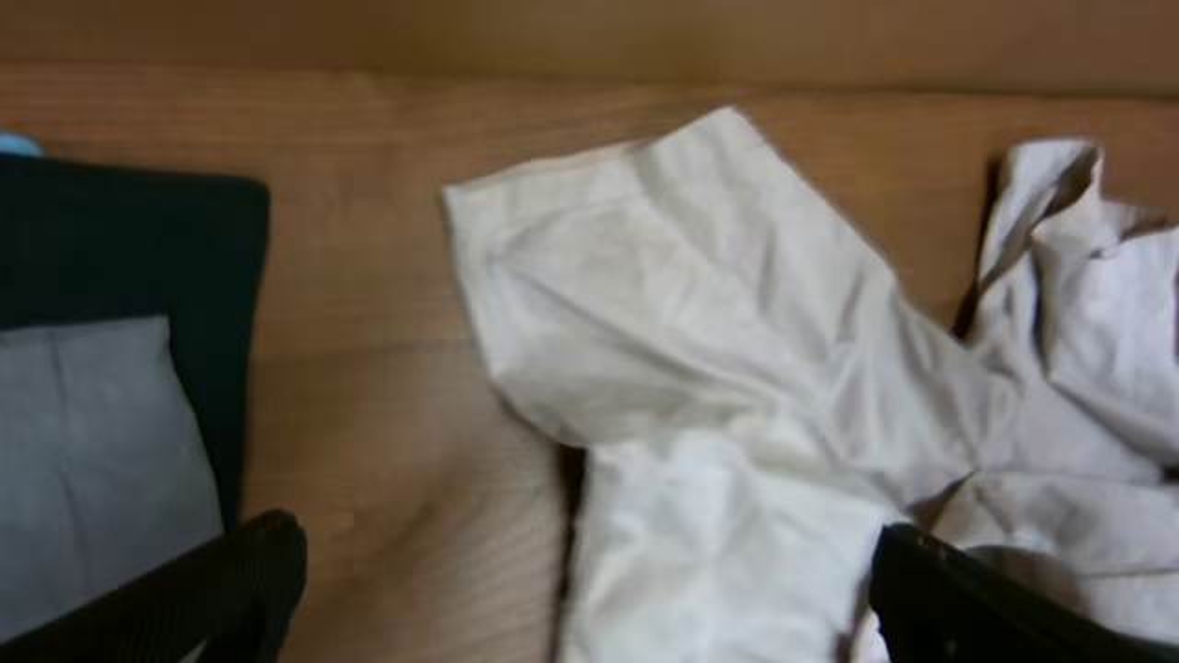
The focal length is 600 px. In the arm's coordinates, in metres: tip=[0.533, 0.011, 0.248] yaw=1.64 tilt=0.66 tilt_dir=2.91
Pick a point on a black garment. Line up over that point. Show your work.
Black garment: pixel (129, 242)
Going straight down, the gripper lands at: (487, 465)
Error right in the picture ≈ -0.180 m
Error up in the picture ≈ 0.109 m
Picture right, in the arm's axes = (cos(yaw), sin(yaw)) = (cos(1.64), sin(1.64)) = (-0.069, 0.998)
Picture up, in the arm's axes = (-sin(yaw), cos(yaw)) = (-0.998, -0.069)
Move = error right × picture right + error up × picture up = -0.180 × (-0.069, 0.998) + 0.109 × (-0.998, -0.069) = (-0.096, -0.187) m
Target = tip + move = (0.533, 0.011) + (-0.096, -0.187) = (0.437, -0.176) m
Length of the move = √((-0.096)² + (-0.187)²) = 0.210 m
Already lined up (within 0.02 m)? 0.210 ≥ 0.02, so no
